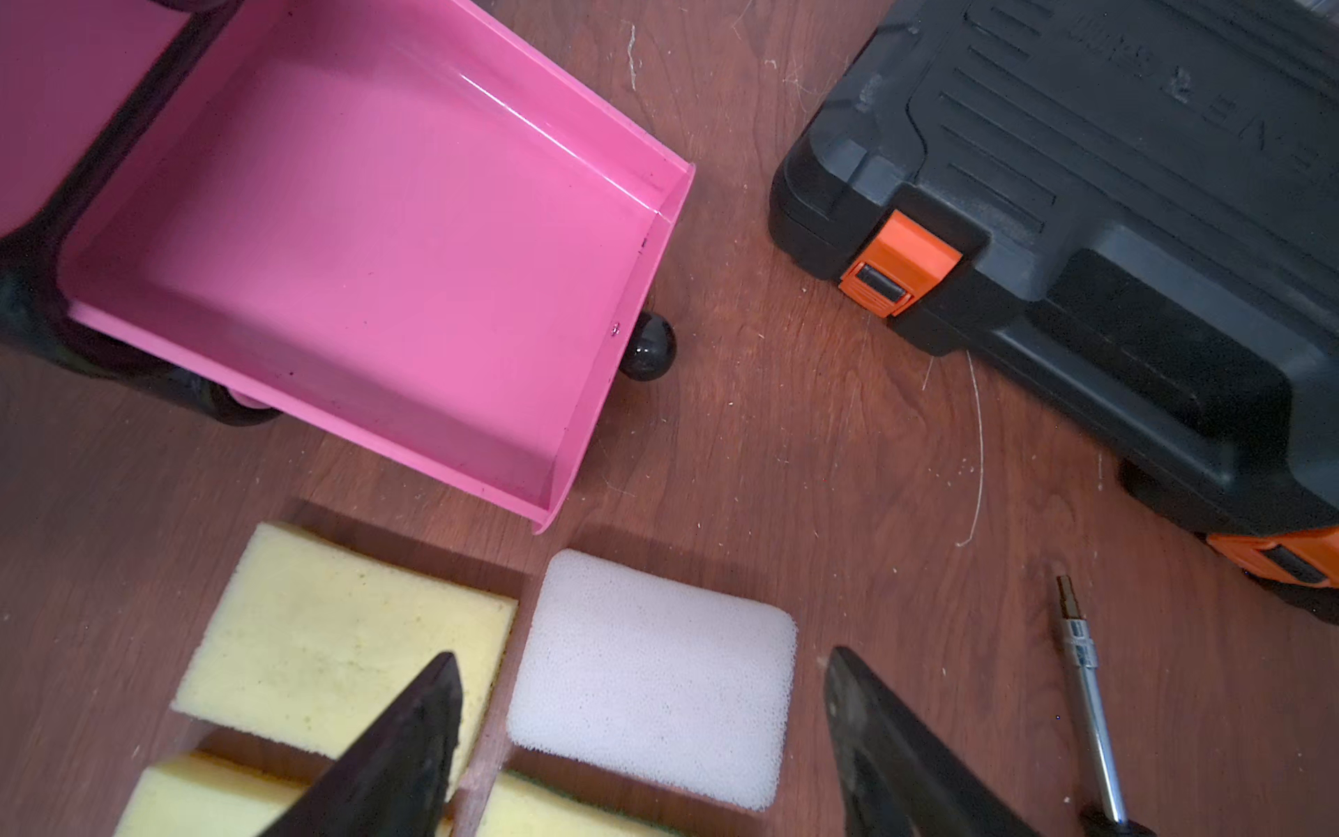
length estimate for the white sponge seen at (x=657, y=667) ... 11.3 centimetres
